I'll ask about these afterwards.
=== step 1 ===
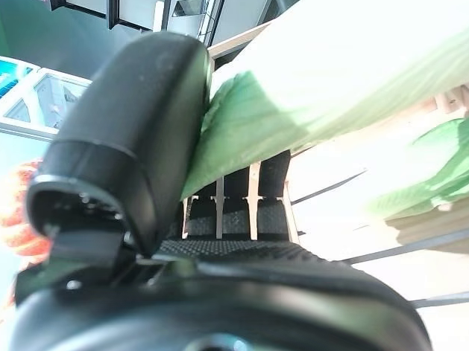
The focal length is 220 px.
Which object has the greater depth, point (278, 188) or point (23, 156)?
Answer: Point (23, 156) lies farther out.
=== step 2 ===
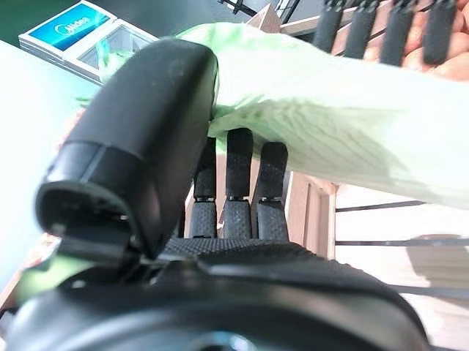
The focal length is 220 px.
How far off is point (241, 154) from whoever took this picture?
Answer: I'd say 0.124 m.
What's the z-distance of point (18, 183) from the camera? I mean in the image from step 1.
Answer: The camera is 0.300 m from point (18, 183).
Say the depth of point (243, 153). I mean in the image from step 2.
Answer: The camera is 0.124 m from point (243, 153).
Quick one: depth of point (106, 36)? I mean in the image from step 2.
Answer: I'd estimate 1.200 m.
